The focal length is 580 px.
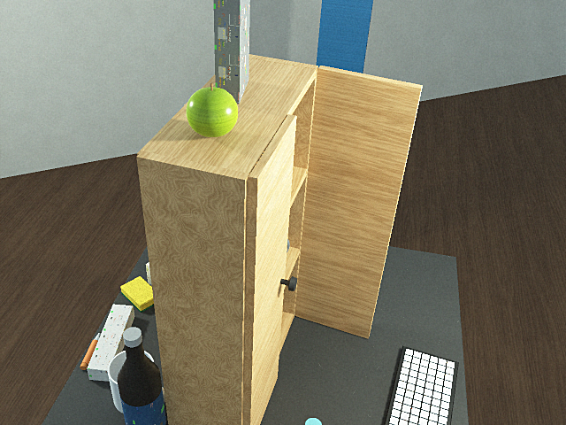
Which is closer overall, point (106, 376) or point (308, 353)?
point (106, 376)

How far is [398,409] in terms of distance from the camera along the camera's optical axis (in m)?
1.21

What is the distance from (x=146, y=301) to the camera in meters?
1.40

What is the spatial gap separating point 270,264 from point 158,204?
21.9 cm

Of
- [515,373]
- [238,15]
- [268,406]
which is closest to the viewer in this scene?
[238,15]

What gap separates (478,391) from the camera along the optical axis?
235.7 cm

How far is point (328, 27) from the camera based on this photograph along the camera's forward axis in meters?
2.17

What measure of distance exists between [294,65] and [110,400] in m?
0.78

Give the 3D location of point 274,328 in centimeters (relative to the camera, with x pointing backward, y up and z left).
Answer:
(-110.5, -22.2, 1.6)

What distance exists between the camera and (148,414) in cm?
105.6

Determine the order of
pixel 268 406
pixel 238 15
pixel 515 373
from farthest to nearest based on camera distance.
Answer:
pixel 515 373 > pixel 268 406 > pixel 238 15

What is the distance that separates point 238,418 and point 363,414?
301mm

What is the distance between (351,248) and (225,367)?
1.318 feet

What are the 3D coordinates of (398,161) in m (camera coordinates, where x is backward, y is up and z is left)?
(-1.082, 0.095, -0.216)

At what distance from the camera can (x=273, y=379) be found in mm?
1229

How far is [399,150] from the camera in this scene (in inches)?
42.10

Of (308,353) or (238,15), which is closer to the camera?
(238,15)

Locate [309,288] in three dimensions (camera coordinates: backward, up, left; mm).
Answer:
(-1352, -177, -63)

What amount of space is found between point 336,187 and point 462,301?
6.004ft

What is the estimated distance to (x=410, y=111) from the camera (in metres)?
1.02

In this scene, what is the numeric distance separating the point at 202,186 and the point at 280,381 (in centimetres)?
65.7

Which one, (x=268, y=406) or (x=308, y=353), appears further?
(x=308, y=353)

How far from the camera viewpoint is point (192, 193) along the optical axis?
777 mm
